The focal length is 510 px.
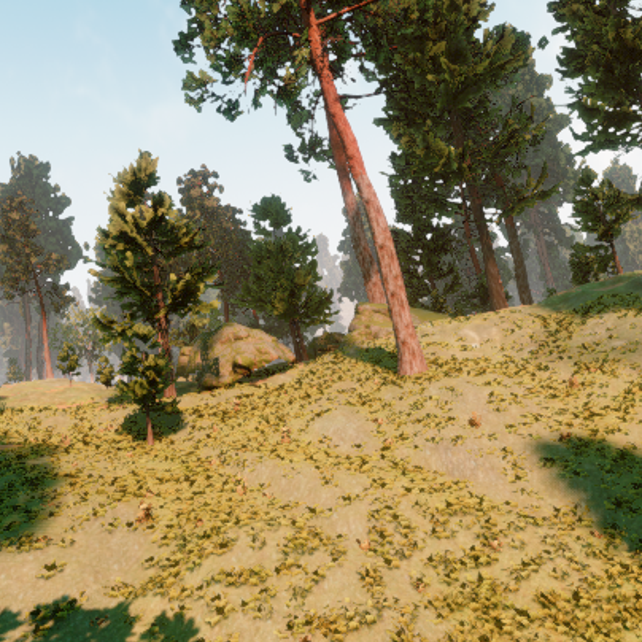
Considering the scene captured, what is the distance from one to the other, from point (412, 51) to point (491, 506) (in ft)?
147

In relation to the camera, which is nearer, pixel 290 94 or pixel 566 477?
pixel 566 477

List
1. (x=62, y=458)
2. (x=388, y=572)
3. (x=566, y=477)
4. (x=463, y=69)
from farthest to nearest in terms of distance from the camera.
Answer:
1. (x=463, y=69)
2. (x=62, y=458)
3. (x=566, y=477)
4. (x=388, y=572)

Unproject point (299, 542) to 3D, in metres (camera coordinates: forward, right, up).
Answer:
(17.35, -0.79, -7.41)

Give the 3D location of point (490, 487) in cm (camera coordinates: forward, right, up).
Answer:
(2094, 660, -654)

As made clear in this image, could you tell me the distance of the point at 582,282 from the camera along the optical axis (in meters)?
48.1

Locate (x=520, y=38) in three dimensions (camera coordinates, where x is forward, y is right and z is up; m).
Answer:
(58.01, 22.30, 31.94)

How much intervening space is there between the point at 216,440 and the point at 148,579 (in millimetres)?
8781

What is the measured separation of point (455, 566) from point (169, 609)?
9011 mm

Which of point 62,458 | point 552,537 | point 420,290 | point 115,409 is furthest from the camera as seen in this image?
point 420,290

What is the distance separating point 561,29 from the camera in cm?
4971

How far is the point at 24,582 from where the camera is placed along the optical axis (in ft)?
51.0

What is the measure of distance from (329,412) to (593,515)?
11679mm

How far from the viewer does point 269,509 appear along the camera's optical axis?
19.2m

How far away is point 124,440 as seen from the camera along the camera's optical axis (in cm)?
2558

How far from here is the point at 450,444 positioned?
2271 cm

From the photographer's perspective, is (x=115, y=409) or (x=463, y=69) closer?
(x=115, y=409)

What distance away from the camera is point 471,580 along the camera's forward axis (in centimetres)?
1644

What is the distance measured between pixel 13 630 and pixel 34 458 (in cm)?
1018

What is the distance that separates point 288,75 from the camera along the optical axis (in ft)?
93.5

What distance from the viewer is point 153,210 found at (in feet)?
103

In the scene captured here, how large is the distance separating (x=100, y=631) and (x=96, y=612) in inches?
24.6

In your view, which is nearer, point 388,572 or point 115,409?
point 388,572
